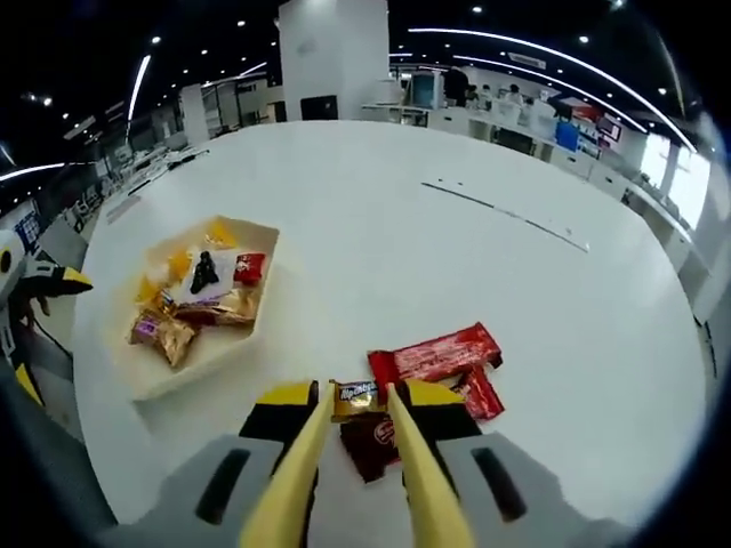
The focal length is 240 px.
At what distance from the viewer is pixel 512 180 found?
1.324ft

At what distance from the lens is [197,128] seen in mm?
4028

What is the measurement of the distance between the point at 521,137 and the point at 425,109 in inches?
53.44

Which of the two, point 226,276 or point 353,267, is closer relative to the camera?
point 226,276

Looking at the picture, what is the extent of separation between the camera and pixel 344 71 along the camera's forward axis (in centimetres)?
195.7

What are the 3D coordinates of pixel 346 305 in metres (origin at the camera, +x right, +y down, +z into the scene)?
(-0.012, 0.022, 0.190)

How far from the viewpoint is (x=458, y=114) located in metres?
1.666

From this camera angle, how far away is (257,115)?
14.814 ft

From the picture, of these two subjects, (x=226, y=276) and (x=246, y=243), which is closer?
(x=226, y=276)

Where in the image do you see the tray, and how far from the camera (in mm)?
[229,348], 123 mm

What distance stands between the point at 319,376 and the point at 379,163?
0.421m

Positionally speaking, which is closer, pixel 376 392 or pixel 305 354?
pixel 376 392

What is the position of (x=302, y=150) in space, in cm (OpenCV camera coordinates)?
(-15.7, -33.9, 56.4)

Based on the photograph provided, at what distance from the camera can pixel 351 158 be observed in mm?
479

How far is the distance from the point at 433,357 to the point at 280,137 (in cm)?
92.9

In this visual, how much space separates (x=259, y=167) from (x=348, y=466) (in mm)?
575

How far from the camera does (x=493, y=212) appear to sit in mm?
298

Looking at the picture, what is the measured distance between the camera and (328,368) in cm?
15.1

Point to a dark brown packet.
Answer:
(368,441)

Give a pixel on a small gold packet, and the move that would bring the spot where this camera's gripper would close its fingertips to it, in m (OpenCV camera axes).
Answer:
(358, 399), offset (-0.013, 0.012, -0.007)
